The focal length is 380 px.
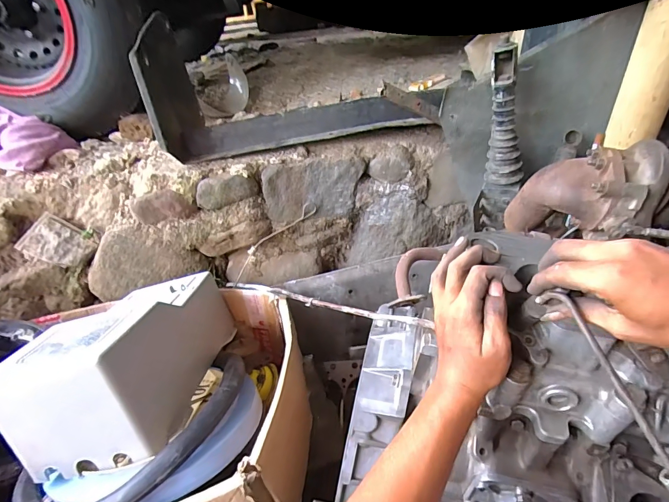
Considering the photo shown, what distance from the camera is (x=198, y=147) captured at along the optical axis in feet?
2.769

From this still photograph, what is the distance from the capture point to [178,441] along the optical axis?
0.518 m

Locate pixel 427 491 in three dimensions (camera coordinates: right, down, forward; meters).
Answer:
(0.073, 0.190, 0.291)

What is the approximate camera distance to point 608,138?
76.6 cm

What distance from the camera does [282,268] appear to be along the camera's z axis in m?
0.925

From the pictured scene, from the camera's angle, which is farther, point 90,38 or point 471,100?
point 90,38

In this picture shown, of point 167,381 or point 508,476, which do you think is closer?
point 508,476

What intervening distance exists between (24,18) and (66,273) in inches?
23.03

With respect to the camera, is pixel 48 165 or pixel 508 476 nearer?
pixel 508 476

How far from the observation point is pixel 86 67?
37.05 inches

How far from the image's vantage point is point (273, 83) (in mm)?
1382

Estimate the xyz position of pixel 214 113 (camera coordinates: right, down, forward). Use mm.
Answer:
(-375, -429, 1211)

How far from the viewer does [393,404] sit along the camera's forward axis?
51.9 centimetres

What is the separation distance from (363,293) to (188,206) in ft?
1.515

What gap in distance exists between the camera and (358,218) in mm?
922

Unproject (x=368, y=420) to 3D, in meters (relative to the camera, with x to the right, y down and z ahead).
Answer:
(0.047, 0.235, 0.515)

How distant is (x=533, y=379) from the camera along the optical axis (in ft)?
1.262

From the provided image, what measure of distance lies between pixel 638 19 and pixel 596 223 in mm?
458

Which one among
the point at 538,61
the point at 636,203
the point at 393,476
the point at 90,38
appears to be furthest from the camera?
the point at 90,38

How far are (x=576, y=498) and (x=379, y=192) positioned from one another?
0.660m

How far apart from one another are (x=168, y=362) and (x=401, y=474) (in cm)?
44.3

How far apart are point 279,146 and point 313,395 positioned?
574 mm

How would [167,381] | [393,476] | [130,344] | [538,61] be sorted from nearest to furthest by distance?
[393,476] → [130,344] → [167,381] → [538,61]
